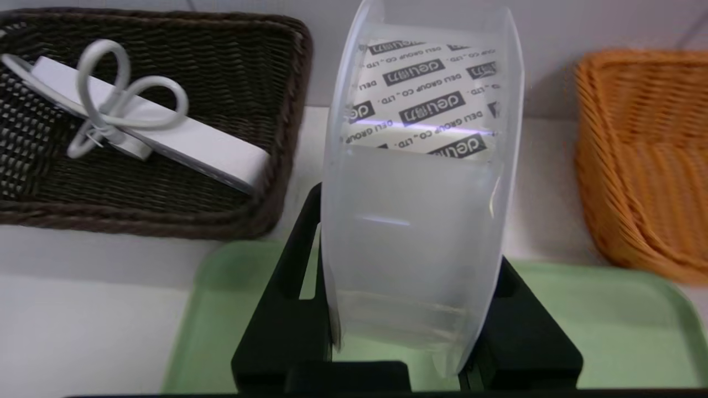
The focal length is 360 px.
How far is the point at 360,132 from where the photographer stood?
0.065 m

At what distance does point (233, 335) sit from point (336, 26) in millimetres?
267

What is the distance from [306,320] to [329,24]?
290mm

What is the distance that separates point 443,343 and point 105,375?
0.306 meters

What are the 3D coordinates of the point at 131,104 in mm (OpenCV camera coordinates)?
(-176, -77, 281)

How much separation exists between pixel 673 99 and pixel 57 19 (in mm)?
547

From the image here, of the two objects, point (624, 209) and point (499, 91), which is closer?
point (499, 91)

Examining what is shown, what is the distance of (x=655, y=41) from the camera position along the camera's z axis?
292 mm

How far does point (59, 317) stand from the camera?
11.55 inches

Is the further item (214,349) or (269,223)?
(214,349)

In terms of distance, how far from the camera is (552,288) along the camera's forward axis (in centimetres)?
28.7

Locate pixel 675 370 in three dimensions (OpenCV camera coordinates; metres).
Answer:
(0.232, 0.121, 0.254)

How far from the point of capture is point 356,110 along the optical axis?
2.58 inches

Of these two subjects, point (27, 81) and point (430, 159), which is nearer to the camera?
point (430, 159)

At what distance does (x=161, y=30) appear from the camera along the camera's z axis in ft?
0.996

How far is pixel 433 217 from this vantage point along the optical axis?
0.207 feet

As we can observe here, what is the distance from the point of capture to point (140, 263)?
1.032ft
